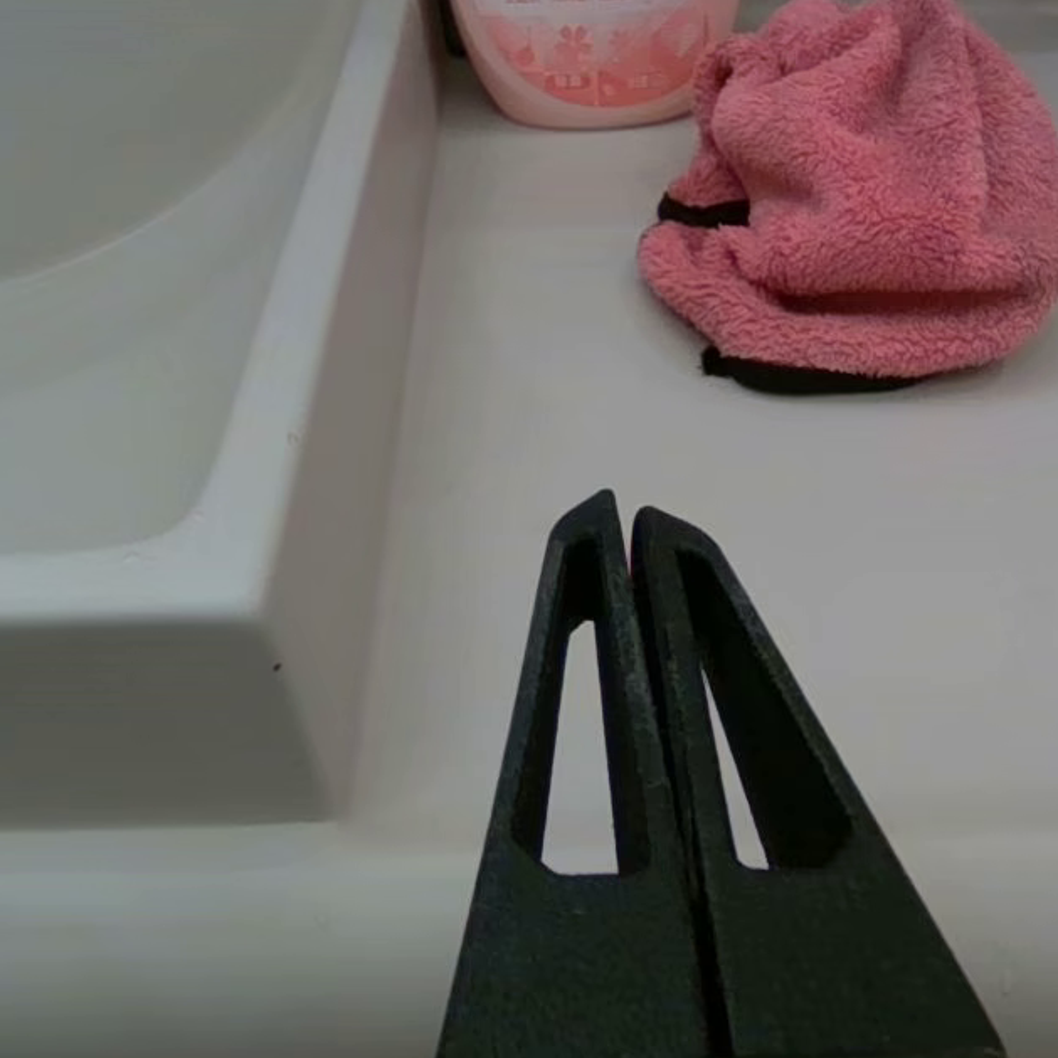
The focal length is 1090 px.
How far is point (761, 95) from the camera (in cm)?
30.0
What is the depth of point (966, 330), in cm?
29.1
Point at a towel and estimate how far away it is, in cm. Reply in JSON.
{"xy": [873, 207], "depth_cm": 28.1}
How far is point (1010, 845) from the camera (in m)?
0.201
